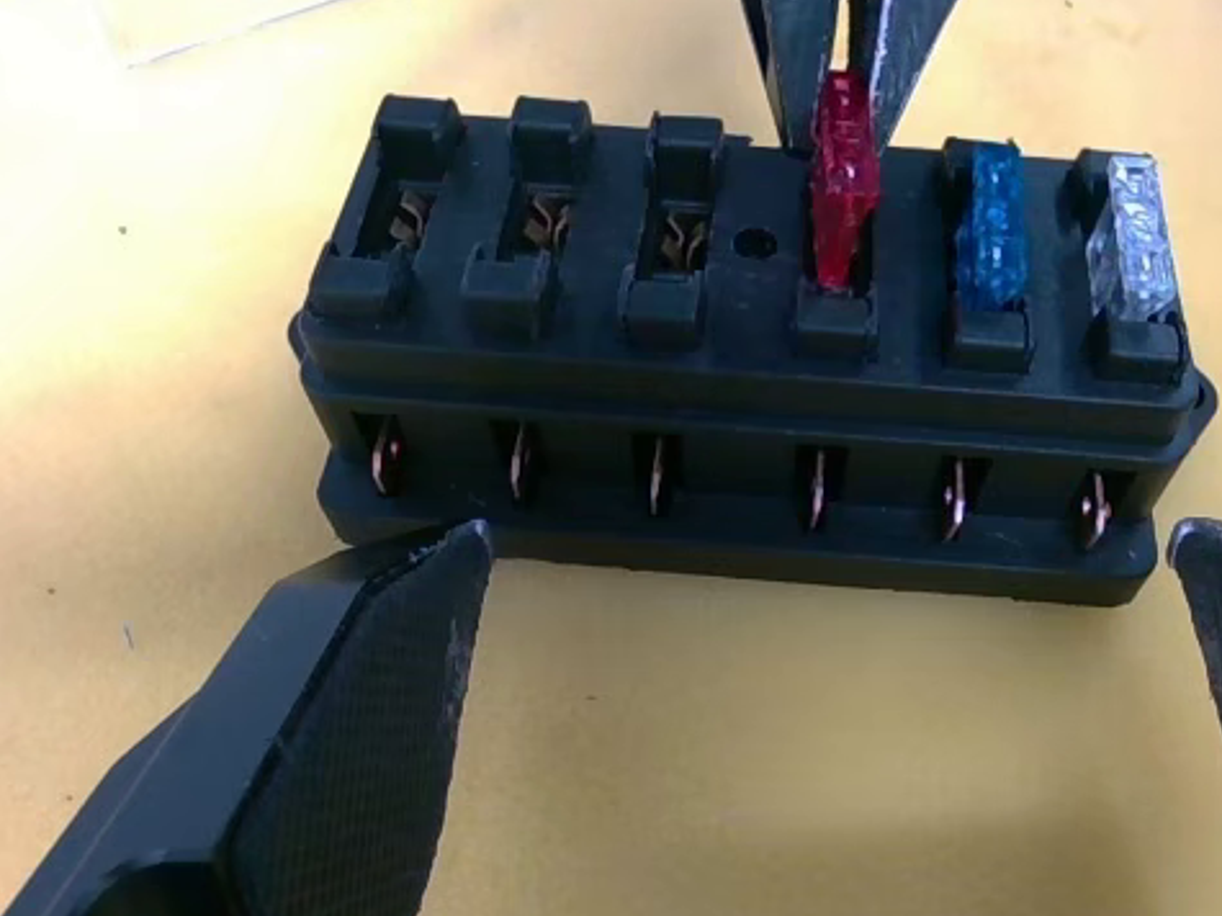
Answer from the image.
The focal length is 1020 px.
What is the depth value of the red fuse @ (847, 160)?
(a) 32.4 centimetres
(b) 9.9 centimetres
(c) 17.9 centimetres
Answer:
b
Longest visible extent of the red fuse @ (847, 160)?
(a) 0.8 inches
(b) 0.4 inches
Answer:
a
